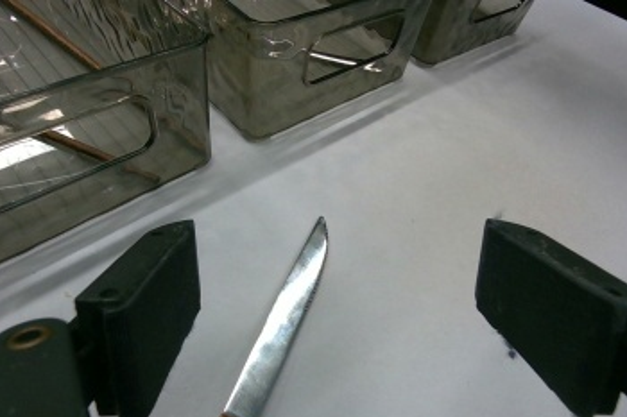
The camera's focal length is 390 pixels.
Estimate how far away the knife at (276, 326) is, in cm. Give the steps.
Real span ≈ 1.4 cm
Endpoints: (266, 321), (295, 335)
Apparent span = √((295 − 266)² + (335 − 321)²) = 32 px
Depth = focal length × real span ÷ apparent span = 390 × 1.4 ÷ 32 = 17.1 cm
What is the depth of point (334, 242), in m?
0.206
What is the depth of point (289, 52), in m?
0.203
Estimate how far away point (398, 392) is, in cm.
16.3
